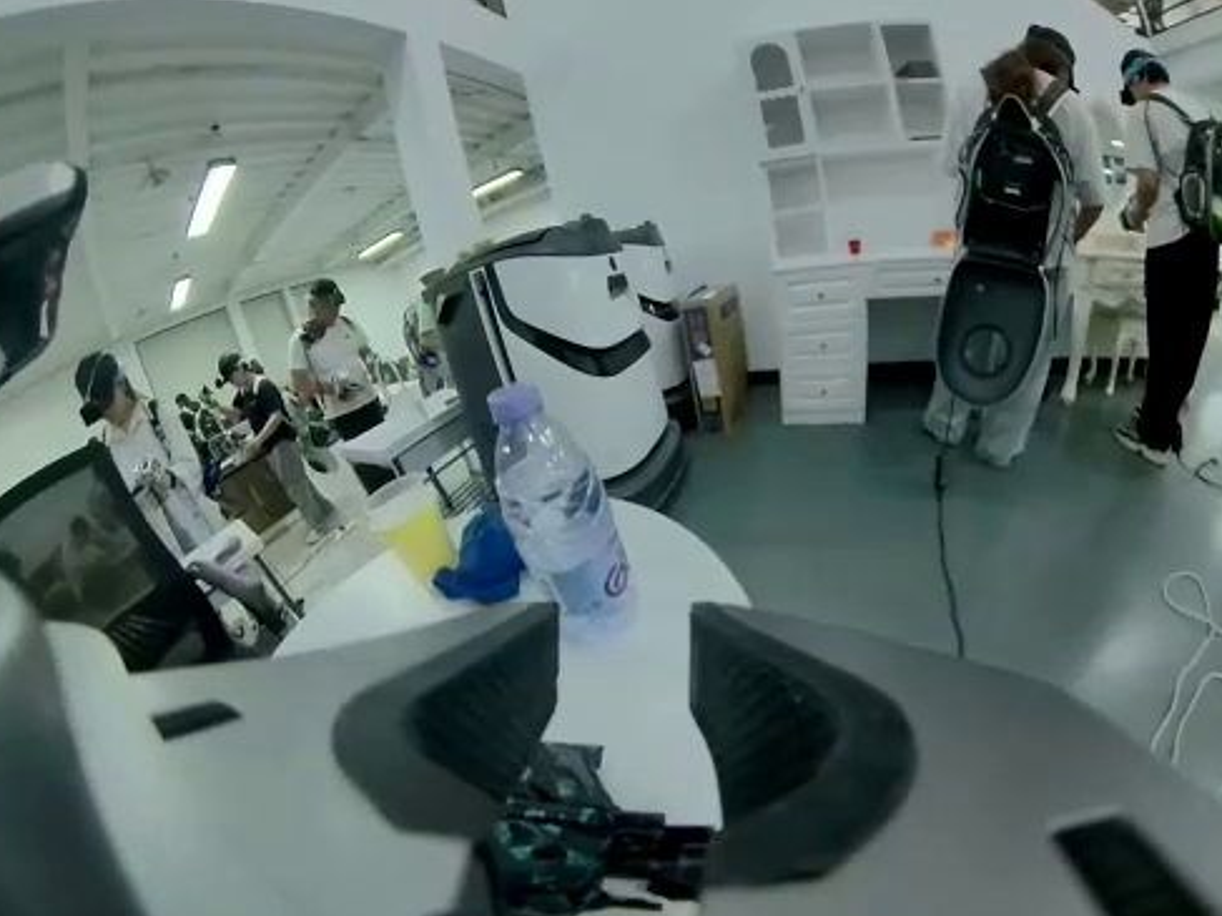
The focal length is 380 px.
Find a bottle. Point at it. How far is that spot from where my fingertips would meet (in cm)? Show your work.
Where the fingertips would meet: at (599, 594), depth ≈ 10.7 cm
Bottle: at (548, 485), depth ≈ 21.5 cm
Forward = object depth - fingertip depth = 21.5 - 10.7 = 10.8 cm
Right of the fingertips ≈ -3.6 cm
Down from the fingertips ≈ -1.3 cm
Straight-line distance = √(forward² + right² + down²) = √(10.8² + (-3.6)² + (-1.3)²) = 11.5 cm
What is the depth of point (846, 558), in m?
1.017
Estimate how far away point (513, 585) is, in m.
0.328
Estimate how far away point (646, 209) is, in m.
2.049
